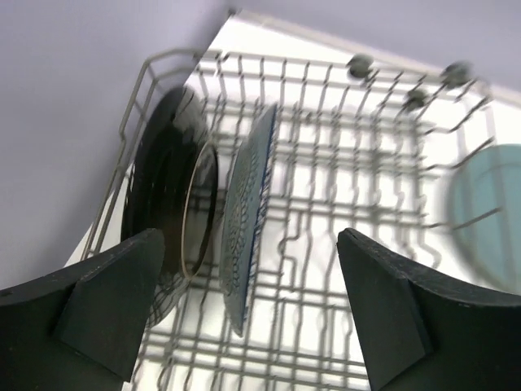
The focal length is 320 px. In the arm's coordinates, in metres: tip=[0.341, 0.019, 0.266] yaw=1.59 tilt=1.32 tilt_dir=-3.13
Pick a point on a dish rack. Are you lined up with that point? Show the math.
Dish rack: at (359, 164)
Where the gripper would land if lowered vertically: (253, 264)
Offset right in the image ≈ 0.145 m
Offset up in the image ≈ 0.182 m
Image right, in the arm's axes = (cos(yaw), sin(yaw)) = (cos(1.59), sin(1.59)) = (-0.019, 1.000)
Image up, in the arm's axes = (-sin(yaw), cos(yaw)) = (-1.000, -0.019)
Move = offset right × image right + offset up × image up = 0.145 × (-0.019, 1.000) + 0.182 × (-1.000, -0.019) = (-0.185, 0.142) m
Target = tip + move = (0.341, 0.019) + (-0.185, 0.142) = (0.156, 0.161) m
Distance to move = √((-0.185)² + 0.142²) = 0.233 m
Lined up (within 0.02 m)? 0.233 ≥ 0.02, so no
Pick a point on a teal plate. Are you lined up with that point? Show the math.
Teal plate: at (485, 185)
Where the gripper would land if lowered vertically: (253, 264)
Offset right in the image ≈ 0.311 m
Offset up in the image ≈ 0.147 m
Image right, in the arm's axes = (cos(yaw), sin(yaw)) = (cos(1.59), sin(1.59)) = (-0.019, 1.000)
Image up, in the arm's axes = (-sin(yaw), cos(yaw)) = (-1.000, -0.019)
Move = offset right × image right + offset up × image up = 0.311 × (-0.019, 1.000) + 0.147 × (-1.000, -0.019) = (-0.153, 0.308) m
Target = tip + move = (0.341, 0.019) + (-0.153, 0.308) = (0.188, 0.327) m
Distance to move = √((-0.153)² + 0.308²) = 0.344 m
Lined up (within 0.02 m)? 0.344 ≥ 0.02, so no
